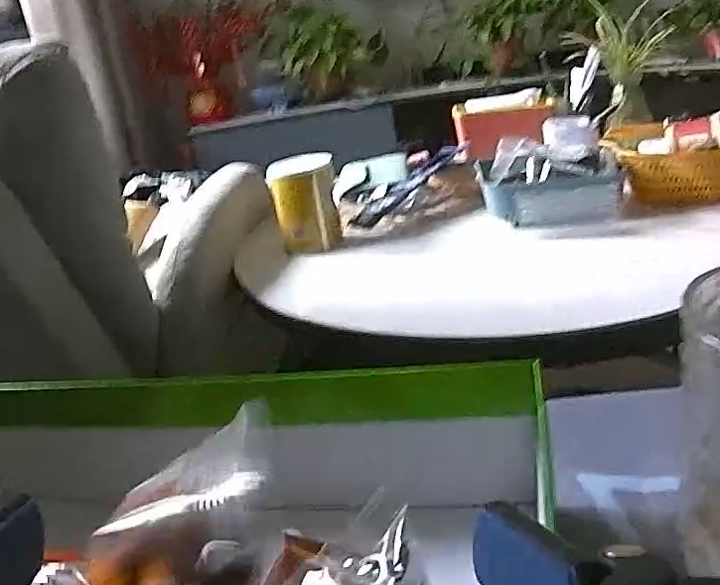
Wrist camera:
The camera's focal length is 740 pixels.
Tell me: the point at <410, 93> or the point at <5, 63>, which is nearer the camera?
point at <5, 63>
Distance from camera: which is greater, the point at <278, 466> or the point at <331, 96>?
point at <331, 96>
what depth is the point at <520, 118> at
Use centimeters. Number only.
118.3
What's the straight distance from the point at <637, 15> over to the point at <5, 63> in centimeters? Number only.
230.3
